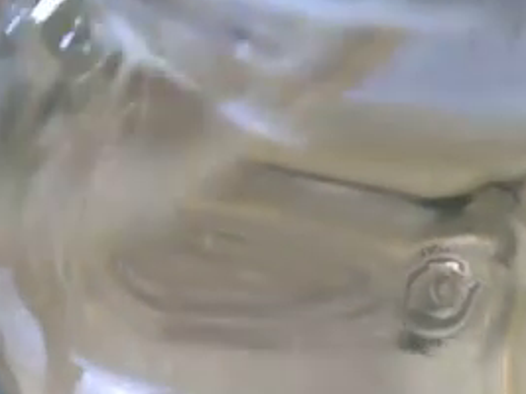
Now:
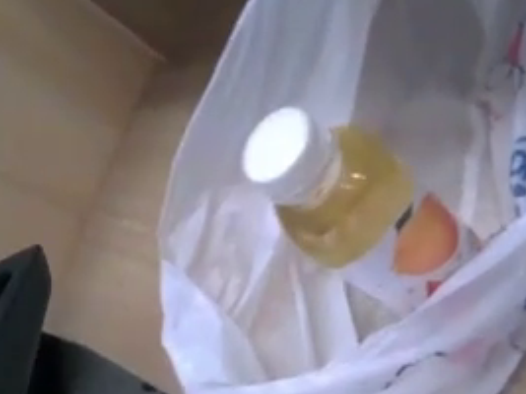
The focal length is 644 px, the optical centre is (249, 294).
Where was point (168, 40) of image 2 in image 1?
out of view
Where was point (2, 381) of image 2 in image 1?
on the gripper
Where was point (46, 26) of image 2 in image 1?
out of view
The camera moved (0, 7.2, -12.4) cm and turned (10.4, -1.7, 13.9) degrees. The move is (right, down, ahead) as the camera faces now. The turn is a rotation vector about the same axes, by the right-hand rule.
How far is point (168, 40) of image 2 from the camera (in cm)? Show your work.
Same point in image 1: out of view, so can't triangulate
Depth by eye: about 71.4 cm
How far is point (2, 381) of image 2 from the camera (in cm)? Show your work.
Same point in image 1: it moves with the camera, so can't triangulate
Depth by eye: about 9.9 cm
